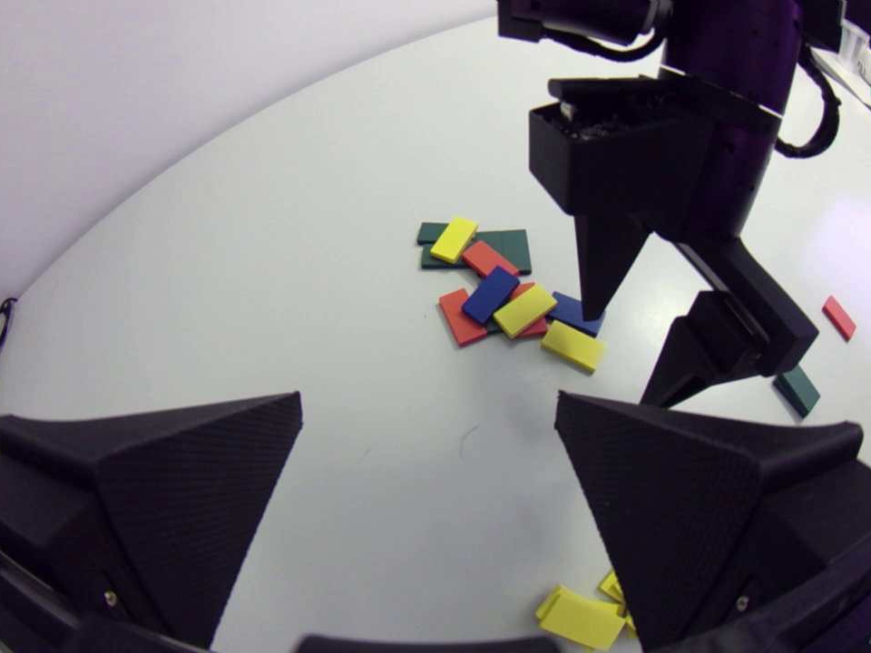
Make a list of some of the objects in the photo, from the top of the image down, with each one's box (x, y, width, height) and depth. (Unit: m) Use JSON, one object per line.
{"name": "yellow block", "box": [430, 217, 47, 47], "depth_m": 0.326}
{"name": "dark green block", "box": [416, 222, 32, 23], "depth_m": 0.339}
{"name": "dark green block", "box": [497, 229, 35, 47], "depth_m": 0.317}
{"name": "red block", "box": [462, 240, 57, 38], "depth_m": 0.309}
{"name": "blue block", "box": [462, 267, 57, 57], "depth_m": 0.286}
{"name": "yellow block", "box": [493, 284, 64, 54], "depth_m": 0.277}
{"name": "red block", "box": [439, 288, 48, 58], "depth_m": 0.283}
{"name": "blue block", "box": [548, 292, 56, 45], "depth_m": 0.278}
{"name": "yellow block", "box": [542, 321, 63, 52], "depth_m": 0.262}
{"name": "yellow block", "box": [540, 588, 85, 62], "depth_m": 0.147}

